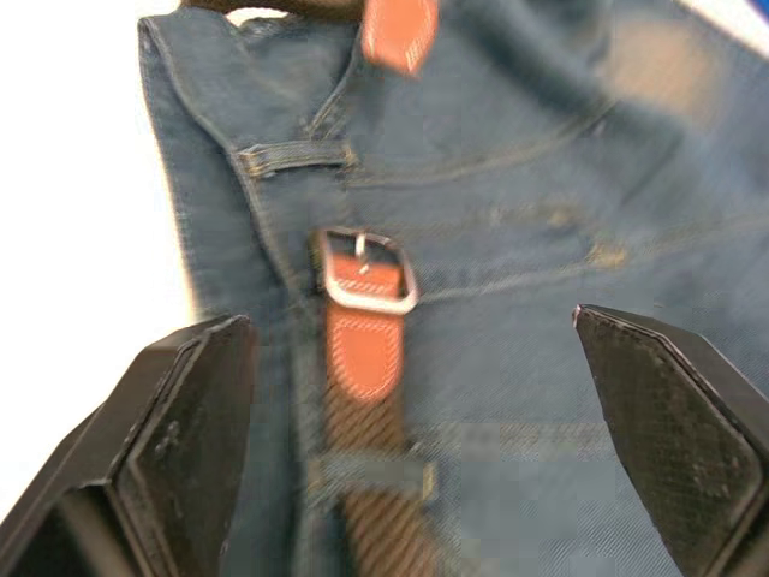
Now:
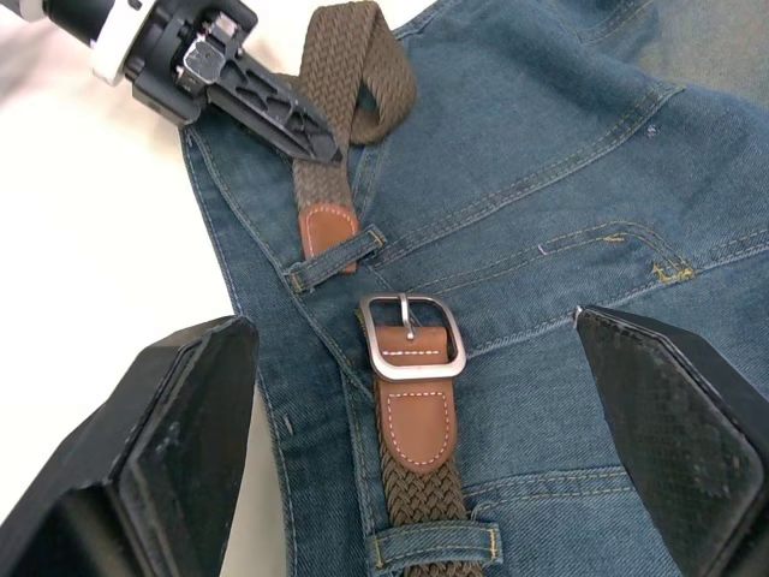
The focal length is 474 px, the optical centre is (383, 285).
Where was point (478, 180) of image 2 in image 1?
[440, 147]
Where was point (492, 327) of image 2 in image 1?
[442, 276]
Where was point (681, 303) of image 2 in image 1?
[616, 280]
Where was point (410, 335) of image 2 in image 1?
[364, 268]
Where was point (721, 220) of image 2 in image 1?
[653, 214]
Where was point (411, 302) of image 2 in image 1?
[366, 240]
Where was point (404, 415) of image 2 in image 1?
[352, 342]
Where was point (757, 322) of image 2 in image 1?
[678, 304]
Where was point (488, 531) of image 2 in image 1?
[426, 468]
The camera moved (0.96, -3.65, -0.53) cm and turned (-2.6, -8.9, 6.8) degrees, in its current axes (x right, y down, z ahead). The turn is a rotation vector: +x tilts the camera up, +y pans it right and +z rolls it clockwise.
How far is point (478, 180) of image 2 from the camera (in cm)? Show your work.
Same point in image 1: (440, 147)
Lens distortion: small
Without the rotation = (440, 147) rotated by (2.6, 8.9, -6.8) degrees = (499, 108)
Disparity in y = 108 - 180 = -72 px
Pixels from centre = 108 - 285 = -177 px
Depth = (focal length * move down - pixels from centre * move ahead) / disparity = (474 * (-3.65) - (-177) * (-0.53)) / (-72) = (-1730.1 - 93.81) / (-72) = -1823.91 / (-72) = 25.3 cm
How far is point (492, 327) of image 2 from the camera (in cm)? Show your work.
Same point in image 1: (442, 276)
Lens distortion: small
Without the rotation = (442, 276) rotated by (2.6, 8.9, -6.8) degrees = (516, 242)
Disparity in y = 242 - 327 = -85 px
Pixels from centre = 242 - 285 = -43 px
Depth = (focal length * move down - pixels from centre * move ahead) / disparity = (474 * (-3.65) - (-43) * (-0.53)) / (-85) = (-1730.1 - 22.79) / (-85) = -1752.89 / (-85) = 20.6 cm
